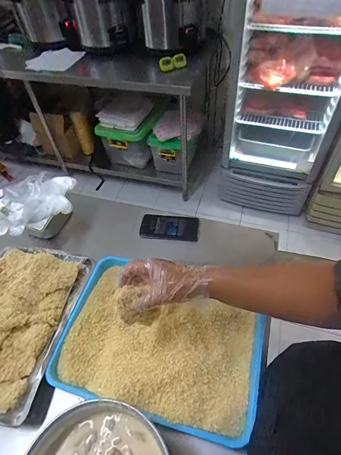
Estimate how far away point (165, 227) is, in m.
0.804
